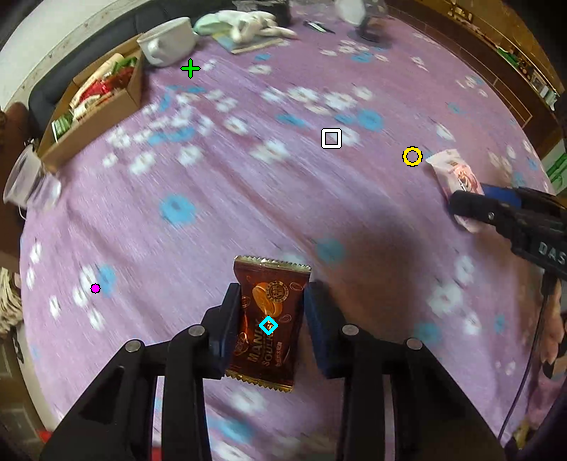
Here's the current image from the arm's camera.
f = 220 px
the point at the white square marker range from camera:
157 mm
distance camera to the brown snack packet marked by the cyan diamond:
101 mm
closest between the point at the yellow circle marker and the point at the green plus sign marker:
the point at the yellow circle marker
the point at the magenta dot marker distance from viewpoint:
131 mm
